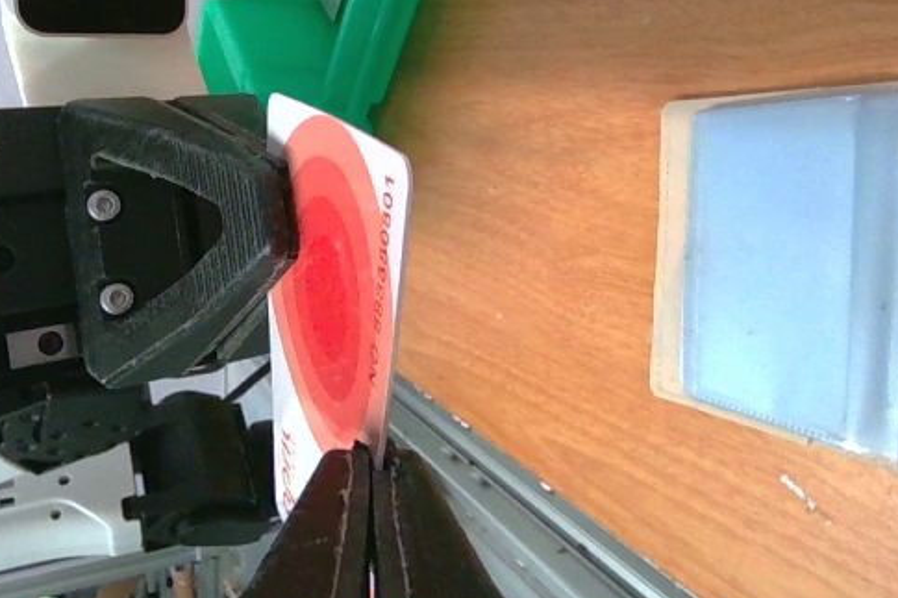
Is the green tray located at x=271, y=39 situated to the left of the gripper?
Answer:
yes
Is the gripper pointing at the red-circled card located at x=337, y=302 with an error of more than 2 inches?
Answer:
no
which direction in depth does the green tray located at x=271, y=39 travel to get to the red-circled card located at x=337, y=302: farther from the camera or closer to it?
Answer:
closer
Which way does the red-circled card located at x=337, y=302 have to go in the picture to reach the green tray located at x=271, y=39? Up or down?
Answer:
up
